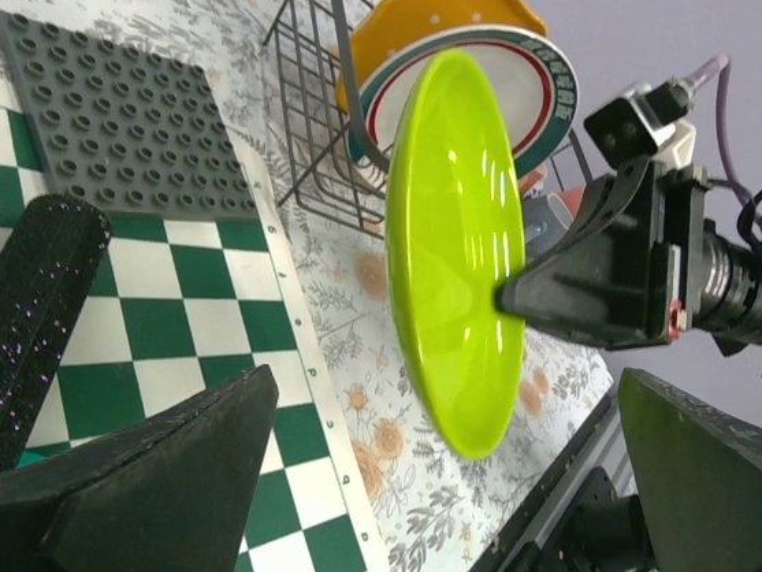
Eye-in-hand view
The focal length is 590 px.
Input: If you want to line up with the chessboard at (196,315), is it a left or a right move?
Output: left
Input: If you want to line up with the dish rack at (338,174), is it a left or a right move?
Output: left
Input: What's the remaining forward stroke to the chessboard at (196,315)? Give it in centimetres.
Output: 13.9 cm
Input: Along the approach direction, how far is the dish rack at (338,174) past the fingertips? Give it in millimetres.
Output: 345 mm
